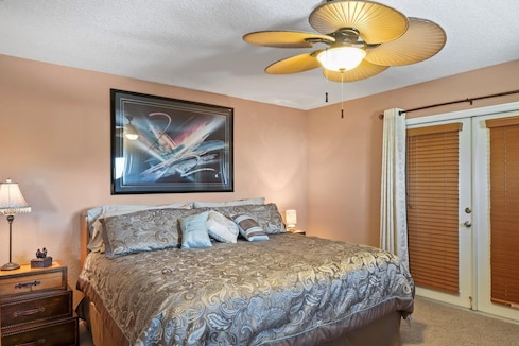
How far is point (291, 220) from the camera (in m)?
4.766
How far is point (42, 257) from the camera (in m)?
2.873
